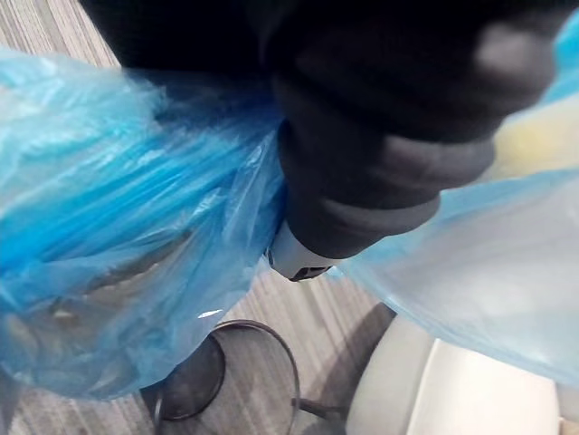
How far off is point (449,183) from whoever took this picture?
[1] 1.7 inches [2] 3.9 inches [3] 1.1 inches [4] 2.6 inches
[4] 2.6 inches

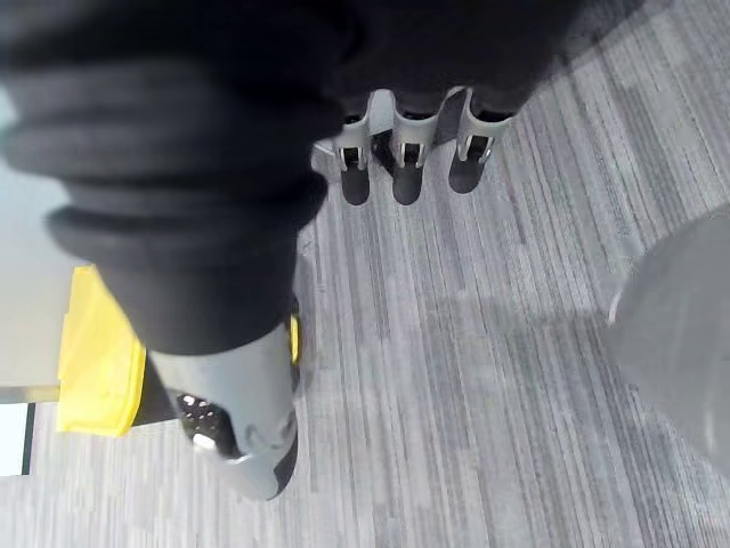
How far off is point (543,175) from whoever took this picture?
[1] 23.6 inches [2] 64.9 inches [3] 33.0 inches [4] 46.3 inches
[1] 23.6 inches

